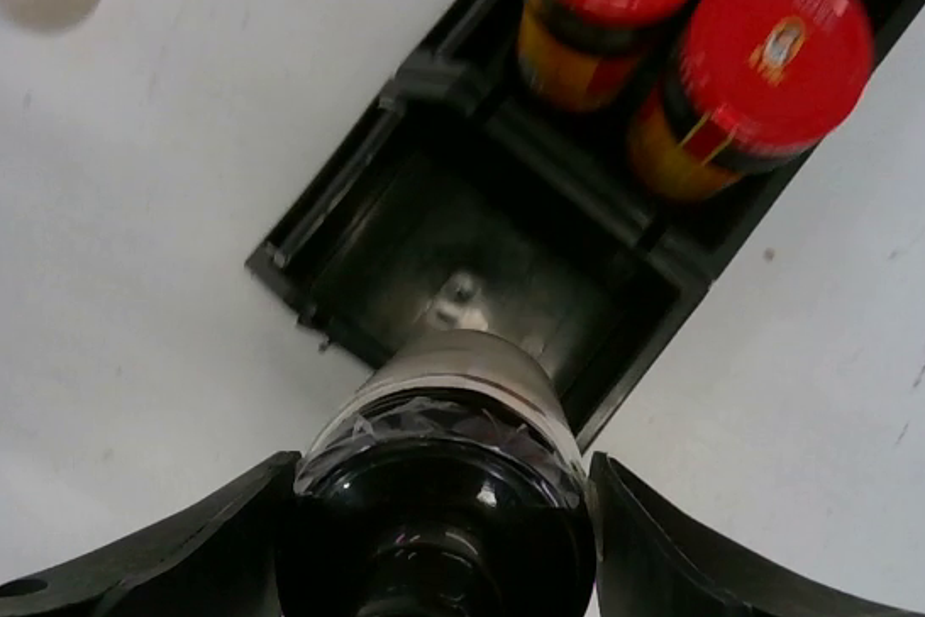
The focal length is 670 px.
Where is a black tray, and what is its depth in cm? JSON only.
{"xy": [471, 205], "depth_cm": 35.8}
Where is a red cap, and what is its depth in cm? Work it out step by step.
Position in the image: (776, 48)
Endpoints: (680, 65), (871, 65)
Size in the image = 871 - 680 = 191 px
Actual size ≈ 6.7 cm
Depth = focal length · actual size / size in the image = 670 · 6.7 / 191 = 23.5 cm
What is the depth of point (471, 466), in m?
0.111
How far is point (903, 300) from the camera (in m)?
0.375
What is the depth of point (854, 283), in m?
0.374
